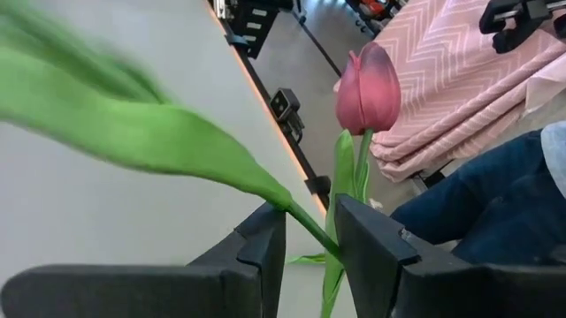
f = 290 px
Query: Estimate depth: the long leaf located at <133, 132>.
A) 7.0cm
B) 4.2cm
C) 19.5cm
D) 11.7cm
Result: A) 7.0cm
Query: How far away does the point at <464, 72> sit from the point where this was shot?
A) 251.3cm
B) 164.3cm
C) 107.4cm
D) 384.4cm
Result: B) 164.3cm
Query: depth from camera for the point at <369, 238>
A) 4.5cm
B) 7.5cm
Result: B) 7.5cm
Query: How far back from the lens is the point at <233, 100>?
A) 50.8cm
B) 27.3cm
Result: A) 50.8cm
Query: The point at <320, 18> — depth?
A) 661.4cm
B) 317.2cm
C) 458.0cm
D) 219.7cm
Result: B) 317.2cm
